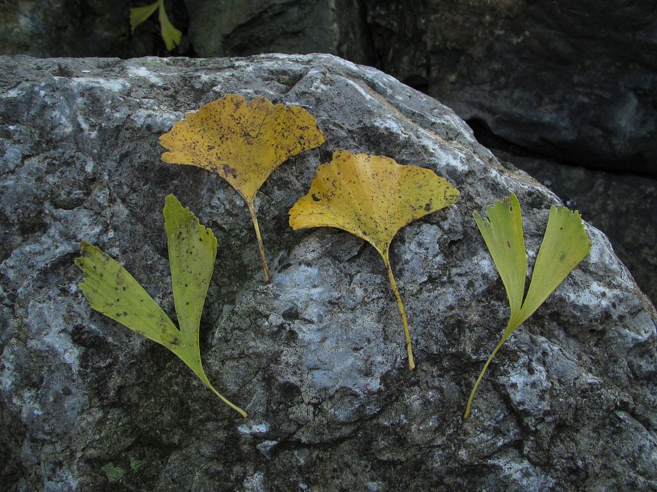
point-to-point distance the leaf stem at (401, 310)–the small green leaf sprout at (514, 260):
0.052 m
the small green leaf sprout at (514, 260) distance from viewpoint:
0.343 m
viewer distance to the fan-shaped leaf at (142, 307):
0.337 m
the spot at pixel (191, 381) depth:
0.337 m
